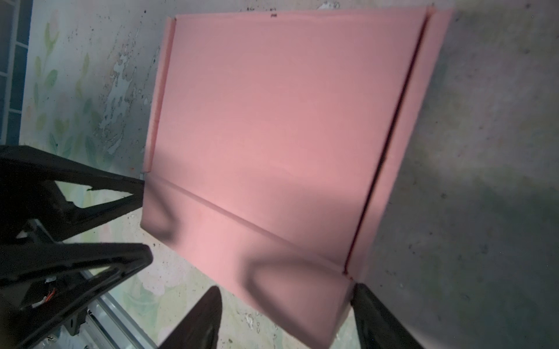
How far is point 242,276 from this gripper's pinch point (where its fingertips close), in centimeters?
2.6

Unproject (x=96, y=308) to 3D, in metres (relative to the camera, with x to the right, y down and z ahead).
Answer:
(-0.246, 0.153, 0.256)

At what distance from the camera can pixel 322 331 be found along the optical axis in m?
0.089

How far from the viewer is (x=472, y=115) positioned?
99 mm

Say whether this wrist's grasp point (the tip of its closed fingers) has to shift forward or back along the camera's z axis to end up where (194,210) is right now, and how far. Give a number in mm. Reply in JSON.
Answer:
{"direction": "forward", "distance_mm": 28}

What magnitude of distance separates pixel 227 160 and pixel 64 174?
11.1cm

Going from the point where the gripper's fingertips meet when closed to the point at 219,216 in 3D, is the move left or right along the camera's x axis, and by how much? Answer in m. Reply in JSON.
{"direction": "left", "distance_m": 0.036}

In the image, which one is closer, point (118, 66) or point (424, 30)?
point (424, 30)

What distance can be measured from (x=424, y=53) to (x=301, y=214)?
2.93 inches

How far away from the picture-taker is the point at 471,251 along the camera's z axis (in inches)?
3.88

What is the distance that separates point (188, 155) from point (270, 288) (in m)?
0.088

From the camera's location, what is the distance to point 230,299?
0.533 ft

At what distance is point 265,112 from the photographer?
99mm

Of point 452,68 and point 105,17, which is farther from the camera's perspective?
point 105,17

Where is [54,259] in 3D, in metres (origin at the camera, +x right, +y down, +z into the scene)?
(-0.101, 0.032, 0.087)

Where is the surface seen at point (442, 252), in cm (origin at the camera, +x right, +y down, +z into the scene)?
(8.3, 3.4, 10.4)

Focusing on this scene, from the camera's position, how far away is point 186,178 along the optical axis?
0.410ft

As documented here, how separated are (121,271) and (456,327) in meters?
0.180

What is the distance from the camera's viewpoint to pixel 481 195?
97 mm

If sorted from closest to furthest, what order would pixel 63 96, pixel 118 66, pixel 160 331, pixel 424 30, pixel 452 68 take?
pixel 424 30, pixel 452 68, pixel 160 331, pixel 118 66, pixel 63 96

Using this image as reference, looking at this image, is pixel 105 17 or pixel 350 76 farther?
pixel 105 17

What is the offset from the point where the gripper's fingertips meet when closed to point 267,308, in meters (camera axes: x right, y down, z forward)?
(-0.008, 0.010, 0.007)

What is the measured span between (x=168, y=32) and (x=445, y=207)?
192 millimetres

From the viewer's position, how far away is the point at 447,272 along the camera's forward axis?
4.04 inches

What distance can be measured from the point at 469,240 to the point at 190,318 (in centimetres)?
13.2

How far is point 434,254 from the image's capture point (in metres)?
0.105

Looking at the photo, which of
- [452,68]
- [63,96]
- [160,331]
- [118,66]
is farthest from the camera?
[63,96]
